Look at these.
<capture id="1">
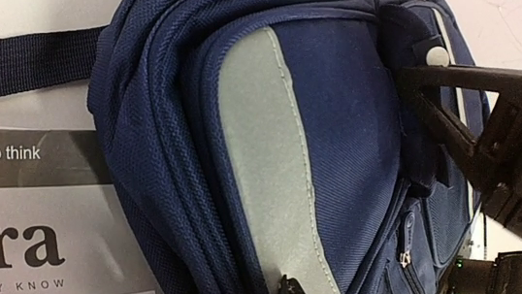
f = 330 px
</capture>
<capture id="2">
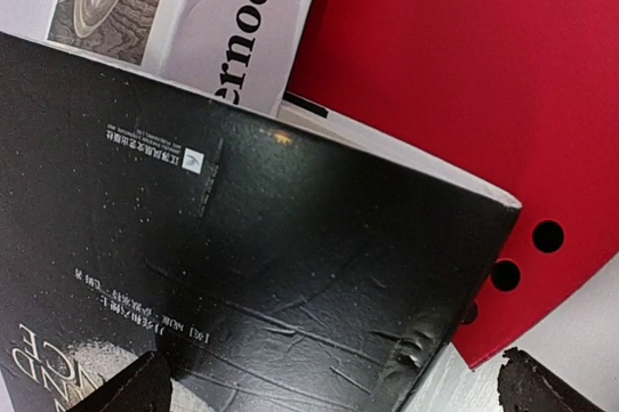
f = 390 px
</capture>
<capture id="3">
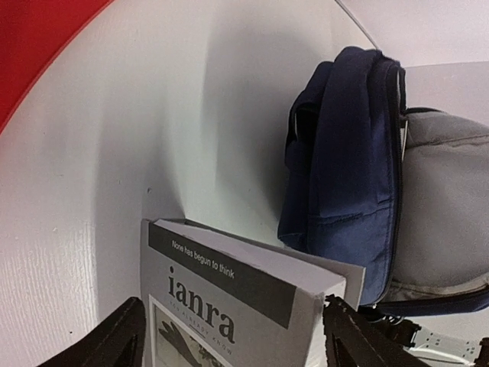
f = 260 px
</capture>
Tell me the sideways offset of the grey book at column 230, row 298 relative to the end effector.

0.004 m to the left.

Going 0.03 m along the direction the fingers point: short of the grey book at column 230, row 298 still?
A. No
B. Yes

A

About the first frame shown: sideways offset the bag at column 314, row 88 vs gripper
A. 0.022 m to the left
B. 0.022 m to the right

B

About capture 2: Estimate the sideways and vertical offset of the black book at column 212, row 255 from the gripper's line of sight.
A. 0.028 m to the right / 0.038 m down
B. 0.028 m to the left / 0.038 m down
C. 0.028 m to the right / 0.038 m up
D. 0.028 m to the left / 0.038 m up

D

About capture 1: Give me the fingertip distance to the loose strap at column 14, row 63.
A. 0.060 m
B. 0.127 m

B

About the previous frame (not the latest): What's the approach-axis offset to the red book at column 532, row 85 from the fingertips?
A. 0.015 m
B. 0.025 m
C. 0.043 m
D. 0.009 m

B

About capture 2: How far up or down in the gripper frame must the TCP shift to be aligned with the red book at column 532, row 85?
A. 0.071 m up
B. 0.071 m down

A

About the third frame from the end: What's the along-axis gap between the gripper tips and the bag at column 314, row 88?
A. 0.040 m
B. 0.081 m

A

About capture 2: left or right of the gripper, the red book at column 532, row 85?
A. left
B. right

B

